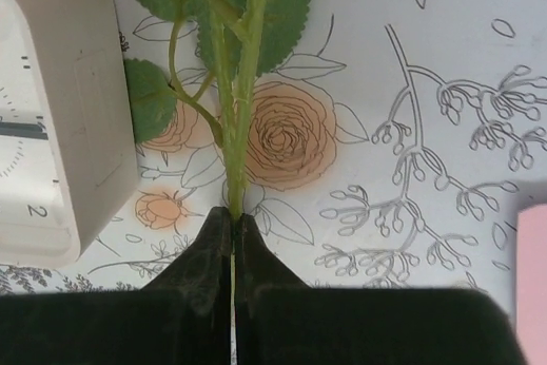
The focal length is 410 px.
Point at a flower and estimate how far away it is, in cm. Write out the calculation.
Position in the image: (293, 127)
Edge pixels: (250, 129), (334, 138)
Span in pixels = √((334 − 250)² + (138 − 129)²) = 84 px
True span ≈ 2.7 cm
Distance from the camera = focal length × true span / span in pixels = 410 × 2.7 / 84 = 13.2 cm
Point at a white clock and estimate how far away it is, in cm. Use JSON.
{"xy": [17, 167], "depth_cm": 12.5}
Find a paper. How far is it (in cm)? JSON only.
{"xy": [544, 229], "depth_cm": 13.0}
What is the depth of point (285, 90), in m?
0.127
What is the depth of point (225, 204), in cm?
15.3
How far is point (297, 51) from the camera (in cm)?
12.1
